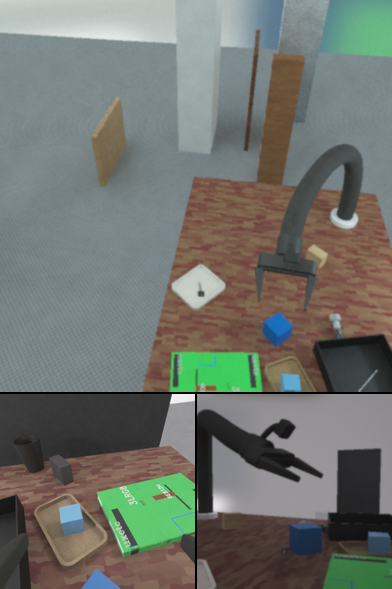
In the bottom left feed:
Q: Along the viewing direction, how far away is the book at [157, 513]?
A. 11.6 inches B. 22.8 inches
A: A. 11.6 inches
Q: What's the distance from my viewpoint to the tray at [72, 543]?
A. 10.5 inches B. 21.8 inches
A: A. 10.5 inches
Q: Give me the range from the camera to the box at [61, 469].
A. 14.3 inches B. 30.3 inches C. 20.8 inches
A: A. 14.3 inches
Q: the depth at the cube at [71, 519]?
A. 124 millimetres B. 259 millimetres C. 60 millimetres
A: B. 259 millimetres
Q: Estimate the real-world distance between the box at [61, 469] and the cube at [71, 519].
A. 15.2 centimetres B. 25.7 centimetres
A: A. 15.2 centimetres
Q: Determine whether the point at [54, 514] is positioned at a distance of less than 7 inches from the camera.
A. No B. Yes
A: A. No
